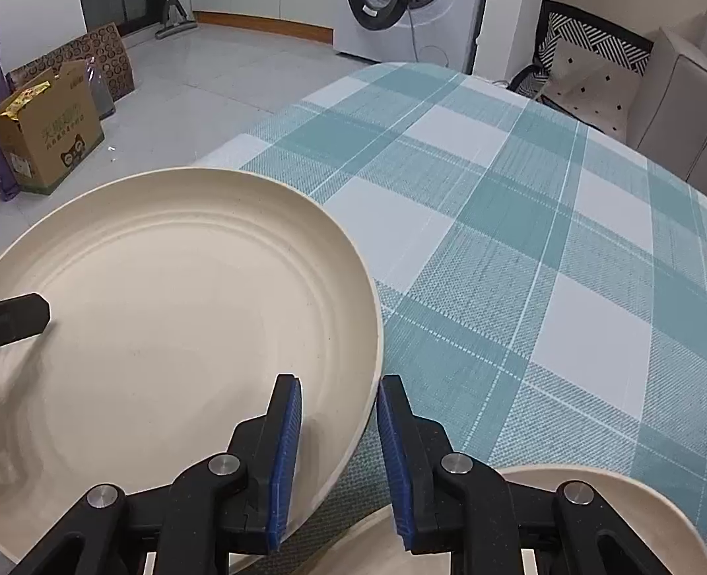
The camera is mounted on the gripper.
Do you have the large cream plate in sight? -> yes
